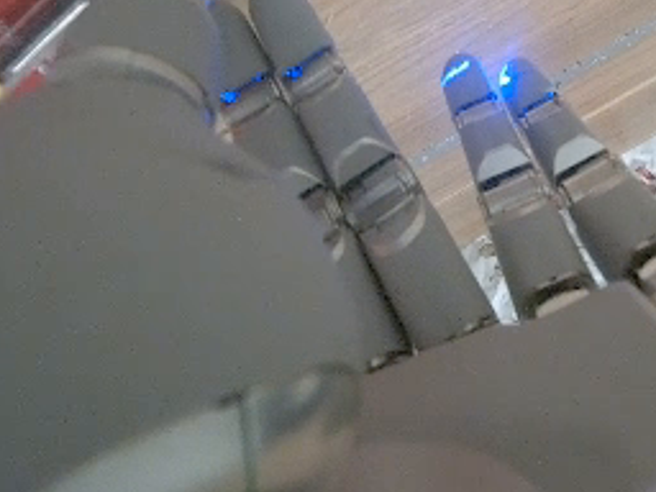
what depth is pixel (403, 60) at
28.4 cm.
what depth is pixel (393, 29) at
25.9 cm.
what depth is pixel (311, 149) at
13.5 cm.
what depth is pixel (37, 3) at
14.6 cm.
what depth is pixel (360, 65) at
27.5 cm.
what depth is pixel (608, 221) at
11.0 cm.
